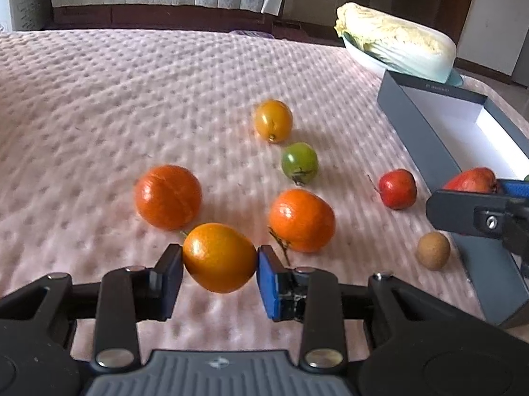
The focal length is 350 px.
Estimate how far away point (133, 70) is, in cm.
37.9
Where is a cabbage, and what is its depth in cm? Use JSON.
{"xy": [411, 48], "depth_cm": 42.5}
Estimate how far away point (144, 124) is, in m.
0.30
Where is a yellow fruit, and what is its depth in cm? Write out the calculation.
Pixel: (220, 257)
Endpoints: (192, 230), (245, 283)
Size in the image = √((245 − 192)² + (283 − 230)²) = 75 px
Actual size ≈ 3.1 cm
Distance from the camera = focal length × actual size ÷ size in the image = 350 × 3.1 ÷ 75 = 14.5 cm
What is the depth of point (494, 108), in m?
0.35
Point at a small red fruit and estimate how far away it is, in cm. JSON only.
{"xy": [398, 191], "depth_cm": 23.3}
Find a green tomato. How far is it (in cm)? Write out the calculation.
Pixel: (298, 159)
Endpoints: (286, 149), (314, 177)
Size in the image = √((314 − 286)² + (177 − 149)²) = 40 px
Actual size ≈ 2.9 cm
Distance from the camera = focal length × actual size ÷ size in the image = 350 × 2.9 ÷ 40 = 25.4 cm
